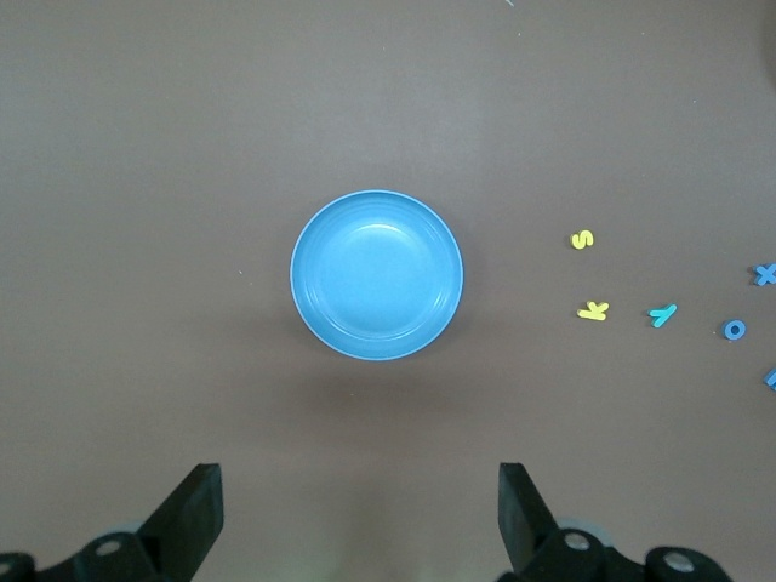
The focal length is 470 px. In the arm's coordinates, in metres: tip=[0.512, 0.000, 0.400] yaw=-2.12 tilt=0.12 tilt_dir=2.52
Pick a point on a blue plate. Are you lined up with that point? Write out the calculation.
Blue plate: pixel (376, 261)
Going straight down, the gripper lands at: (385, 278)
Error right in the image ≈ -0.010 m
Error up in the image ≈ 0.021 m
Image right, in the arm's axes = (cos(yaw), sin(yaw)) = (cos(-2.12), sin(-2.12)) = (-0.522, -0.853)
Image up, in the arm's axes = (-sin(yaw), cos(yaw)) = (0.853, -0.522)
Move = error right × image right + error up × image up = -0.010 × (-0.522, -0.853) + 0.021 × (0.853, -0.522) = (0.023, -0.002) m
Goal = tip + move = (0.512, 0.000) + (0.023, -0.002) = (0.535, -0.002) m
Distance to move = √(0.023² + (-0.002)²) = 0.023 m
Lined up (within 0.02 m)? 0.023 ≥ 0.02, so no
